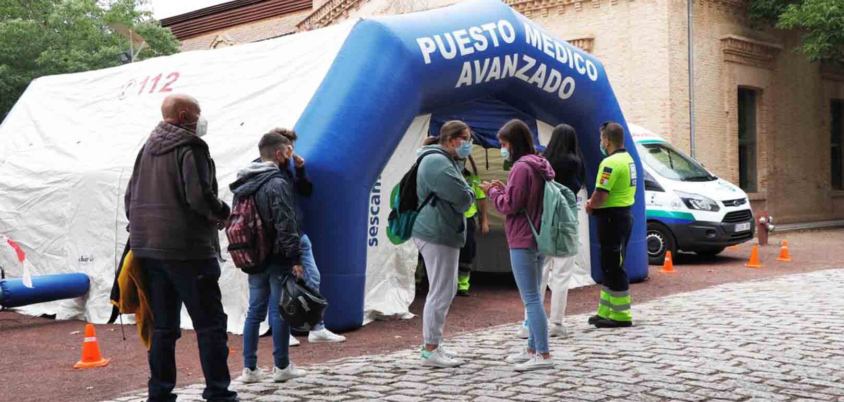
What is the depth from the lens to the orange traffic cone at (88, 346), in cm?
735.2
